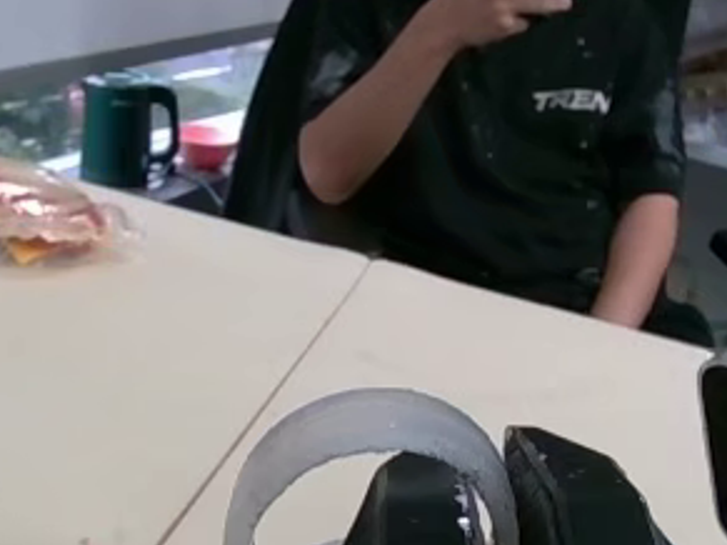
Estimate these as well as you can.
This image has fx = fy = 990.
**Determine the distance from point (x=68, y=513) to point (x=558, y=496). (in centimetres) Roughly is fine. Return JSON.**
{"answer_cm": 36}

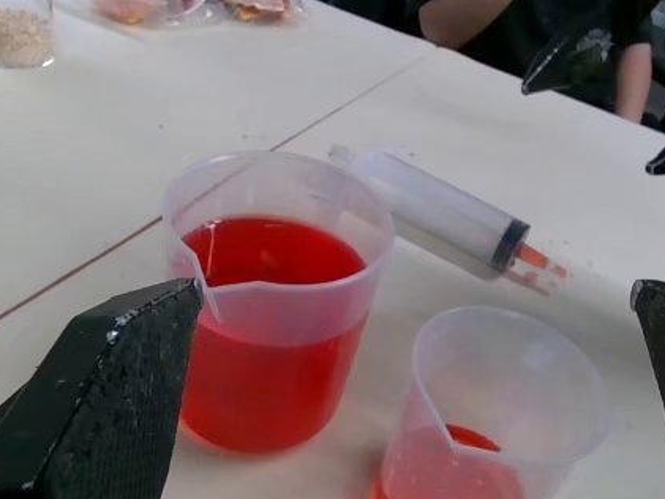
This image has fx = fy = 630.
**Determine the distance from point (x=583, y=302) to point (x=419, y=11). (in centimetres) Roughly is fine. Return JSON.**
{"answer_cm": 75}

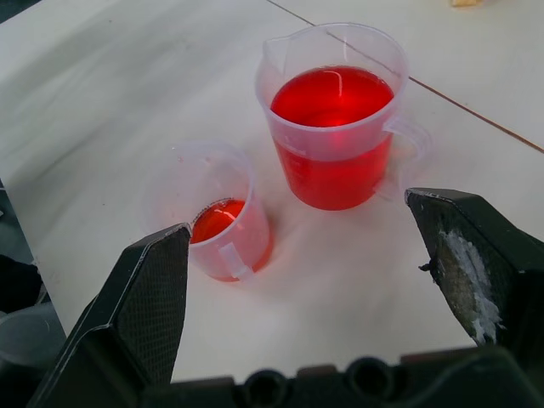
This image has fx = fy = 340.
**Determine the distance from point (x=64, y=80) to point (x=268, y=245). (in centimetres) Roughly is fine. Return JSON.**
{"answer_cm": 36}

